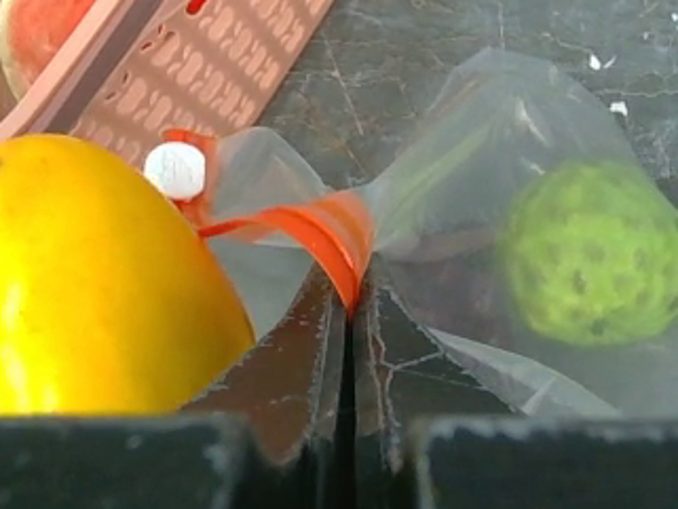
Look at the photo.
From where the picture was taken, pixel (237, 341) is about one hundred forty-three millimetres away.
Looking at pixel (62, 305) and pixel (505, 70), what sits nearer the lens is pixel (62, 305).
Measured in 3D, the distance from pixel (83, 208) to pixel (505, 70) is two hundred ninety-four millimetres.
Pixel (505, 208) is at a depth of three hundred seventy-three millimetres.
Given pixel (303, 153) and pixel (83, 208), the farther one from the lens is pixel (303, 153).
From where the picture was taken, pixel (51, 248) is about one hundred twenty-three millimetres away.
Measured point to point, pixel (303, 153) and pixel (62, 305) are two hundred ninety-five millimetres apart.
